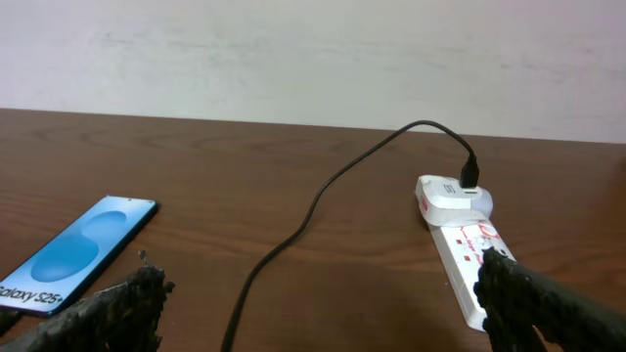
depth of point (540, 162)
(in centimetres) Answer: Roughly 51.2 cm
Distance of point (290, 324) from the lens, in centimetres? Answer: Roughly 26.1 cm
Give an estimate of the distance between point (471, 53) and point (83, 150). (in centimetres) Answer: Roughly 64.9 cm
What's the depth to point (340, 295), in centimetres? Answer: Roughly 28.6 cm
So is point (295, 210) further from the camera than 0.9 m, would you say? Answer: No
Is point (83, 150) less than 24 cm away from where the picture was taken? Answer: No
